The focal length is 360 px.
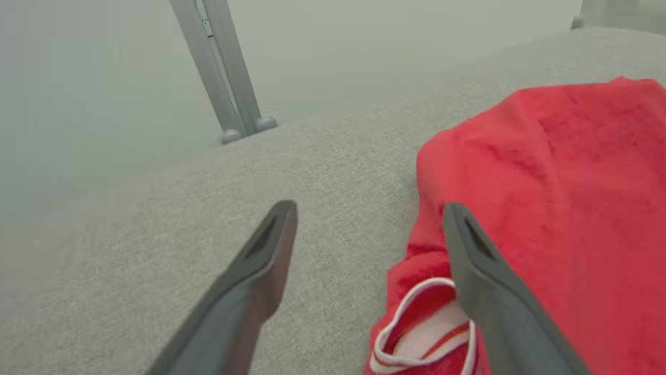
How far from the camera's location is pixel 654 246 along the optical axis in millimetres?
176

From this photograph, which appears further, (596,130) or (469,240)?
(596,130)

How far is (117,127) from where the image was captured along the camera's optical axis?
1.907 ft

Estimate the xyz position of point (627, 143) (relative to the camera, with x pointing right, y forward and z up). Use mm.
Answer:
(189, 212, 29)

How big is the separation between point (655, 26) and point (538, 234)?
215.6 centimetres

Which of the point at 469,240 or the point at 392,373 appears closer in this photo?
the point at 469,240

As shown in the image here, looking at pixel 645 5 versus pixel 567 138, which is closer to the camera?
pixel 567 138

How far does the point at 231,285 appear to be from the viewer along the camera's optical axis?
7.6 centimetres

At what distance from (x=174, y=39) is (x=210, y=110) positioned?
123 mm

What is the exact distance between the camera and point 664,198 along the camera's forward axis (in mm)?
201

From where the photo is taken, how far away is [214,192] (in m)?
0.291

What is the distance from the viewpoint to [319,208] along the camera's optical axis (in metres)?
0.250

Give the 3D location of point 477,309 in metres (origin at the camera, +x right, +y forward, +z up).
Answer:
(0.033, 0.077, -0.028)

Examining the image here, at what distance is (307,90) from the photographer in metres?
0.700

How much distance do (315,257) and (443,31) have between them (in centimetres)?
72.8

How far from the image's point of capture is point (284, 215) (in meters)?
0.098

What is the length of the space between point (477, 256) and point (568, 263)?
0.314 feet
